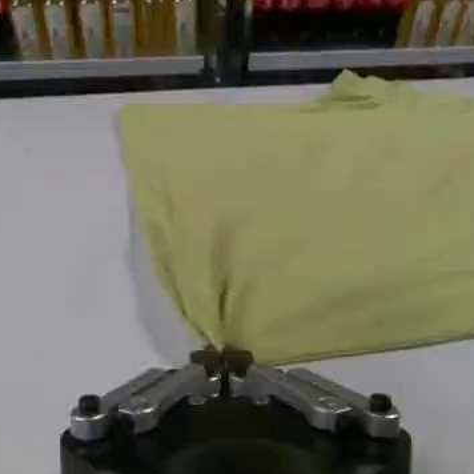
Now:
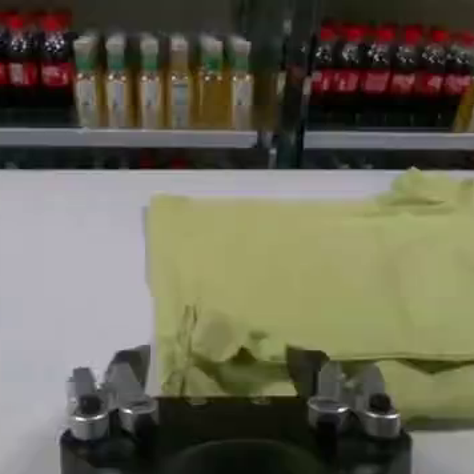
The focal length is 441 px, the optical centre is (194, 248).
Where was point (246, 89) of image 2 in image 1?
[190, 11]
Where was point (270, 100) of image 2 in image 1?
[213, 22]
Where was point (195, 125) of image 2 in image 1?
[140, 53]
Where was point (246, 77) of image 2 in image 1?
out of view
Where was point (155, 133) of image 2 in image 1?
[100, 63]
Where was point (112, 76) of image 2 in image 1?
[49, 2]
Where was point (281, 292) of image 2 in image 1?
[210, 193]
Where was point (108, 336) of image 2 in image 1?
[57, 237]
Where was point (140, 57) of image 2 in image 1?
out of view
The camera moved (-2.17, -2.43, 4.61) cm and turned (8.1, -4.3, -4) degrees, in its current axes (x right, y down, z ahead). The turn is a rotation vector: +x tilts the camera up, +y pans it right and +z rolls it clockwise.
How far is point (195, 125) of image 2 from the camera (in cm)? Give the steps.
Same point in image 1: (140, 53)
Lens distortion: small
Corrected for the turn = (140, 53) rotated by (-8.1, 4.3, 4) degrees = (186, 122)
Disparity in x = 186 - 195 = -9 px, too small to triangulate
Depth: about 107.1 cm
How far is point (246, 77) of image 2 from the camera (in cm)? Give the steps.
Same point in image 1: out of view, so can't triangulate
Depth: about 103.5 cm
